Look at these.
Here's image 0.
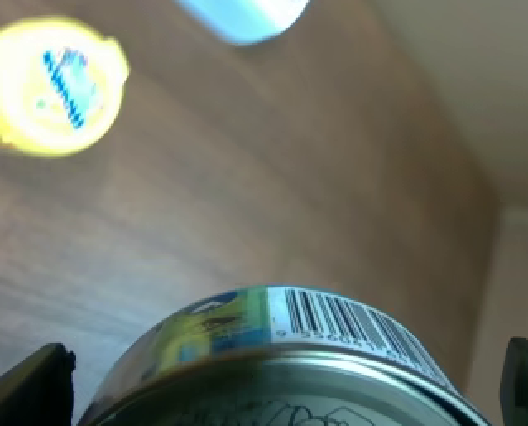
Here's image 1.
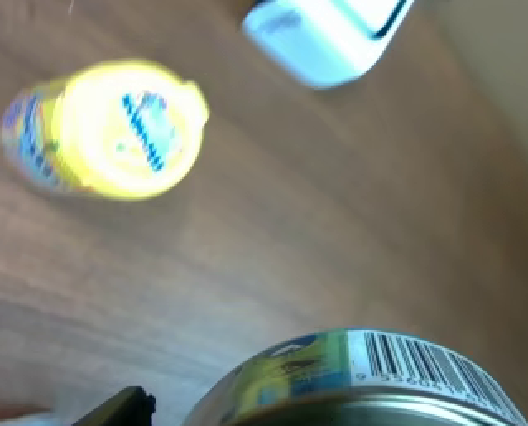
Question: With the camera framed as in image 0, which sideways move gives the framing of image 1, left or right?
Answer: left

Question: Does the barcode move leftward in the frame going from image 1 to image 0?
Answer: yes

